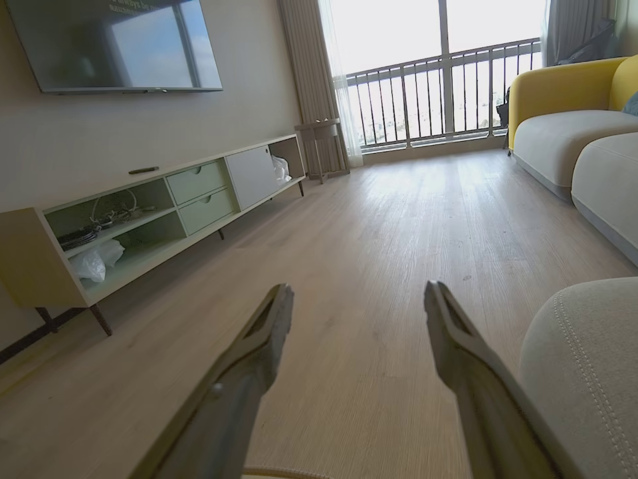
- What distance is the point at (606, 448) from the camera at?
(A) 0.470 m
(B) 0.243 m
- (B) 0.243 m
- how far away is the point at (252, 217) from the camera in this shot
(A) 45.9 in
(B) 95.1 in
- (B) 95.1 in
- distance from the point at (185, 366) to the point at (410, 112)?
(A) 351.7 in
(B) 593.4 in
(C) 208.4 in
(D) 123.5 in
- (D) 123.5 in
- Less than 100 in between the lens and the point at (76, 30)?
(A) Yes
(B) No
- (A) Yes
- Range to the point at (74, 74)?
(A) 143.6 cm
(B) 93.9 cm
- (A) 143.6 cm
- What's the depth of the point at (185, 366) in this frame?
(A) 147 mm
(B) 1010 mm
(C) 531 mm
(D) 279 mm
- (B) 1010 mm
